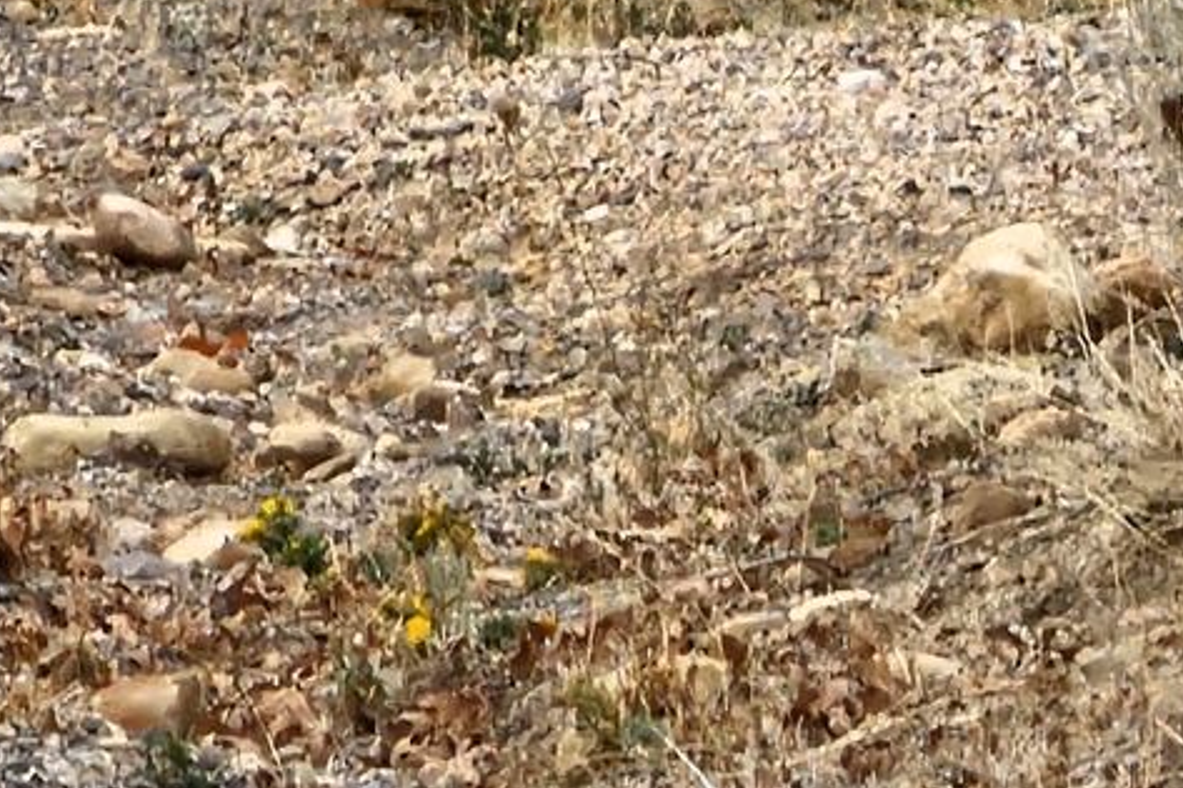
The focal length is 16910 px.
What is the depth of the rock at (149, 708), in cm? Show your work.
Endpoints: (93, 704), (204, 703)
Actual size ≈ 10.2 cm
Apparent size = sqrt((204 - 93)^2 + (704 - 703)^2) = 111 px
Distance = focal length * actual size / apparent size = 16910 * 10.2 / 111 = 1553.9 cm
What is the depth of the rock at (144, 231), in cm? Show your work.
Endpoints: (91, 222), (195, 246)
Actual size ≈ 12.7 cm
Apparent size = sqrt((195 - 91)^2 + (246 - 222)^2) = 107 px
Distance = focal length * actual size / apparent size = 16910 * 12.7 / 107 = 2007.1 cm
